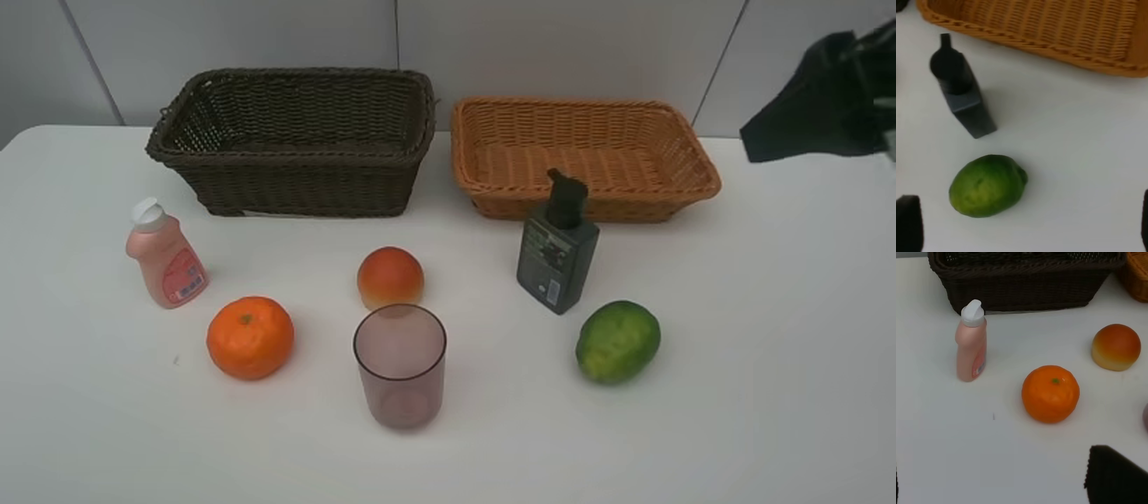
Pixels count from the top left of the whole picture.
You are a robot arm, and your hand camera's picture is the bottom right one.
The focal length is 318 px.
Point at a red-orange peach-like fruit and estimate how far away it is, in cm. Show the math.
Location: (1116, 347)
Edges: (1111, 370), (1121, 324)
Span in pixels = √((1121 - 1111)² + (370 - 324)²) = 47 px
Physical span ≈ 6.6 cm
Distance from the camera = focal length · physical span / span in pixels = 318 · 6.6 / 47 = 44.7 cm
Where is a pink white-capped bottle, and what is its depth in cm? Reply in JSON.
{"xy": [971, 344], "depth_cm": 39.6}
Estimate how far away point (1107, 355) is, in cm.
45.5
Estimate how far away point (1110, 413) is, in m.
0.43
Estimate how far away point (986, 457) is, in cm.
38.5
